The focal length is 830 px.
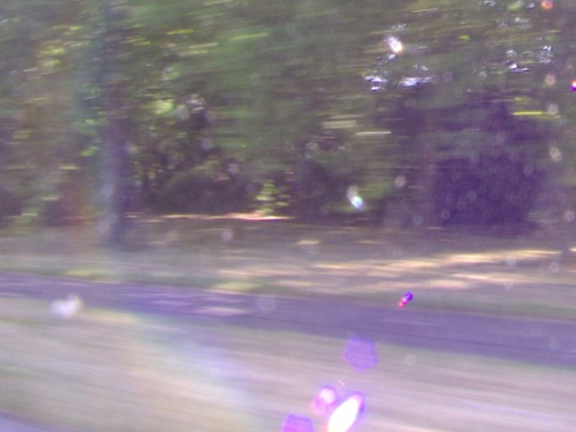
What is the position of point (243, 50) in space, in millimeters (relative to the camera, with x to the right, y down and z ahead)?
(-591, -2291, 12327)

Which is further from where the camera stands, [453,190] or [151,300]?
[453,190]

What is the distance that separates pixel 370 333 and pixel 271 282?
16.4 feet

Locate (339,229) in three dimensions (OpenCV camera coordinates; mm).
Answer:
(1870, 479, 30003)

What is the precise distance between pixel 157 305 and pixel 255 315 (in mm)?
1892

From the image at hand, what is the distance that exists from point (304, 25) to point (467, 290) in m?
4.54

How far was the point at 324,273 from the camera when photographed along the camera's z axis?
15.3 metres

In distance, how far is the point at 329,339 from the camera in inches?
345

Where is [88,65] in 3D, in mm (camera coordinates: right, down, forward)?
(-4494, -3414, 20980)

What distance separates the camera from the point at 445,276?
14.1 meters

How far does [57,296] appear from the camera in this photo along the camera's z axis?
13649mm

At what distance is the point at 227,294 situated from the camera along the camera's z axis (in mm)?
13328

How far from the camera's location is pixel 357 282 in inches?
543

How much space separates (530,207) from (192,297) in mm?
19083

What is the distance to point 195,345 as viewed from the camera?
8.52 meters

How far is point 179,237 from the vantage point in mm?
29079

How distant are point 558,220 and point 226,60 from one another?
21.6 feet

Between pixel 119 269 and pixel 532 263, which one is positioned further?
pixel 119 269

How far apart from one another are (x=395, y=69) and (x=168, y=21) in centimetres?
533

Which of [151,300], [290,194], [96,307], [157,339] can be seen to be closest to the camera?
[157,339]

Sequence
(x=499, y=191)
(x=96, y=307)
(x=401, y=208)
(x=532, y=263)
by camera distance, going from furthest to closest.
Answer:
1. (x=401, y=208)
2. (x=499, y=191)
3. (x=532, y=263)
4. (x=96, y=307)

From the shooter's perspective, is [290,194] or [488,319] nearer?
[488,319]

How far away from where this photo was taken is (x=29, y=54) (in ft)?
65.8
